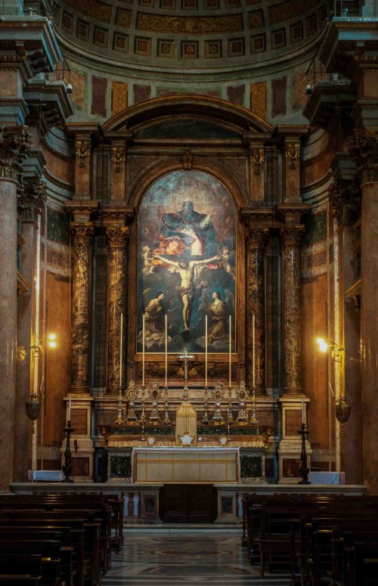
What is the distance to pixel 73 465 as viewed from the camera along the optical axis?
96.2 ft

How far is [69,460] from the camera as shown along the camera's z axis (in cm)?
2472

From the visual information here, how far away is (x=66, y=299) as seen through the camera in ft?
102

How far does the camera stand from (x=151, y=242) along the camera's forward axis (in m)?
31.7

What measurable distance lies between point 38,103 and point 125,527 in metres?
10.8

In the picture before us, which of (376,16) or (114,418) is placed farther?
(114,418)

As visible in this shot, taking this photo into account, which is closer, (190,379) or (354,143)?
(354,143)

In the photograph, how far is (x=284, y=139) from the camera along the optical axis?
3127cm

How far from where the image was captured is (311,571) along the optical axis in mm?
13289

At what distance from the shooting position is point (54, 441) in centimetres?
2966

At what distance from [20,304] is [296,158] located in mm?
10067

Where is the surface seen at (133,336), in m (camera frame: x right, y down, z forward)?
(-1.67, 1.32, 30.98)

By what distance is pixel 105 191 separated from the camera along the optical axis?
31.7 metres

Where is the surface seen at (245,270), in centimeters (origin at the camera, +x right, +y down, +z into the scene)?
(171, -69, 3128)

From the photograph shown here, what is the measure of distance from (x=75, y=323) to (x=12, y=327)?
8201 millimetres

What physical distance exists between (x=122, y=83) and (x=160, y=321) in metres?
7.62

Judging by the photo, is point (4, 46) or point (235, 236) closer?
point (4, 46)

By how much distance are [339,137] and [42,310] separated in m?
9.67

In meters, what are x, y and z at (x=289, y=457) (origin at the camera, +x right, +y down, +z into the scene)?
(2.88, 4.67, 29.42)

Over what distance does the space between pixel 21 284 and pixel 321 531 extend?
47.7 feet

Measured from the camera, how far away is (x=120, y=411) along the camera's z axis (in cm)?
2858
